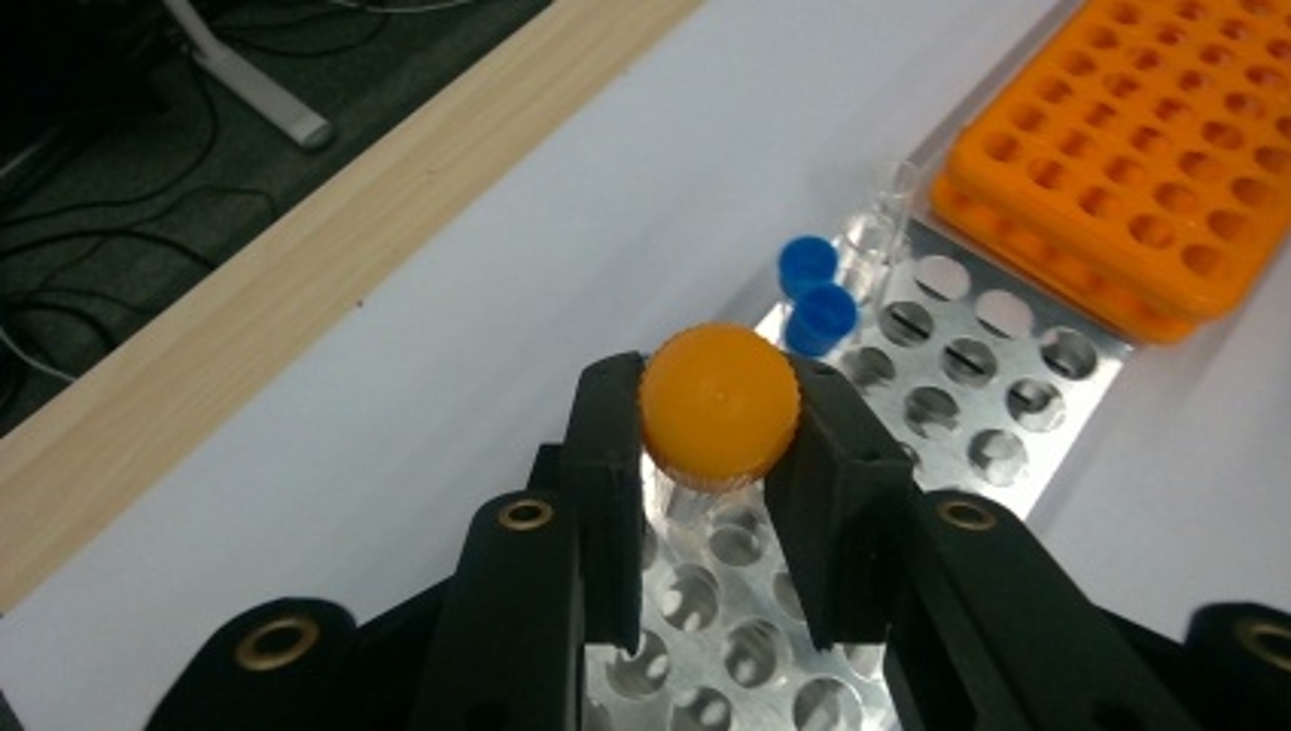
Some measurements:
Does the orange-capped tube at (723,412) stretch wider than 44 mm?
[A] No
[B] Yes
A
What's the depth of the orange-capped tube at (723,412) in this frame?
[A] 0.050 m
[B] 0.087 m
B
